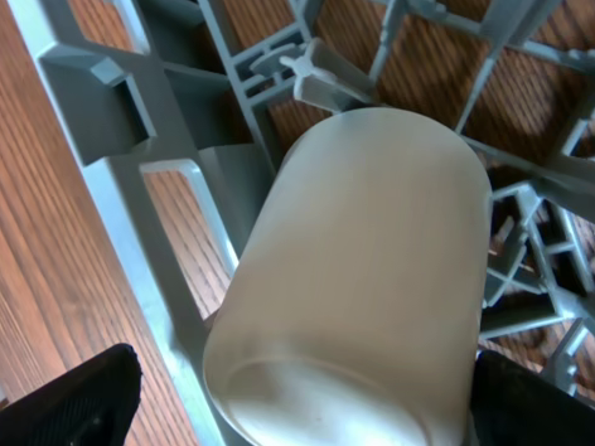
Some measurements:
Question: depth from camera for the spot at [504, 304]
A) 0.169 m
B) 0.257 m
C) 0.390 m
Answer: A) 0.169 m

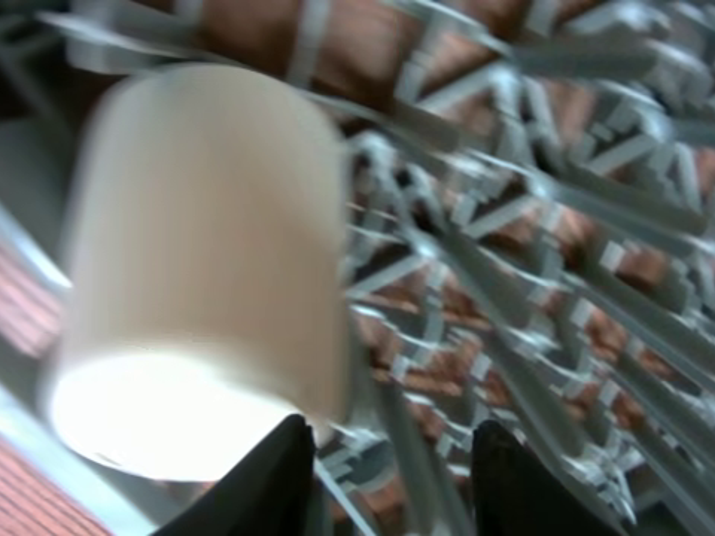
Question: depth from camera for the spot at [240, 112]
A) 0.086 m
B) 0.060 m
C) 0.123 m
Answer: C) 0.123 m

